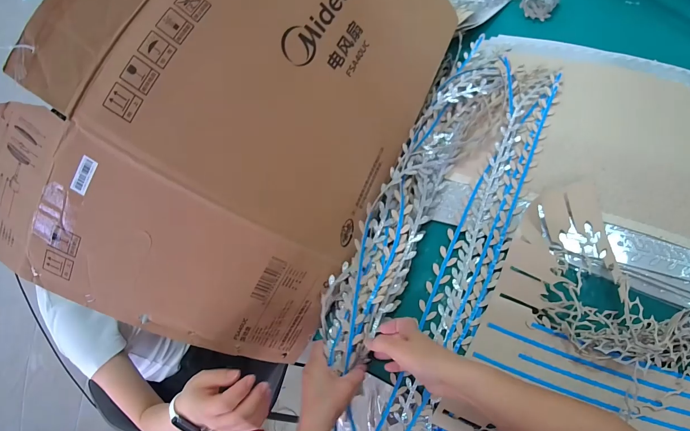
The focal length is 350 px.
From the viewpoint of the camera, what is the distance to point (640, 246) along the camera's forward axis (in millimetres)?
349

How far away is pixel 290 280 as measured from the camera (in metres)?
0.491

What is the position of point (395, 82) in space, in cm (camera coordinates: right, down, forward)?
(7.9, -21.7, 53.4)

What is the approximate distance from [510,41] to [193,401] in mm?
879

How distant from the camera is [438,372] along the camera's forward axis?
1.101 ft

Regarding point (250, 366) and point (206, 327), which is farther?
point (250, 366)

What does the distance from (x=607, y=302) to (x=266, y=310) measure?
1.589 feet

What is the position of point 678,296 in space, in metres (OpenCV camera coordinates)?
(0.444, 0.116, 0.296)

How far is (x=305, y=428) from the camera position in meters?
0.377

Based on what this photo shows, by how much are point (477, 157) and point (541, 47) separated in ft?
1.073

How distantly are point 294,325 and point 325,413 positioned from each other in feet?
0.526

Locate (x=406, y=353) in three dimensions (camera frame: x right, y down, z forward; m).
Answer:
(0.066, 0.156, 0.365)

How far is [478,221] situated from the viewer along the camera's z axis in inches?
19.77

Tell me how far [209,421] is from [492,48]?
842mm

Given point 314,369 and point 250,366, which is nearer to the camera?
point 314,369

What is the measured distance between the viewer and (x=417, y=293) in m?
0.510

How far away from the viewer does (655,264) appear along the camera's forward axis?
32.5 cm

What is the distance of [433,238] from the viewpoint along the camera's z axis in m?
0.542

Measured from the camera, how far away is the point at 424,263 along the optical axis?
526 millimetres

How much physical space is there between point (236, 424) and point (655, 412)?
506 millimetres
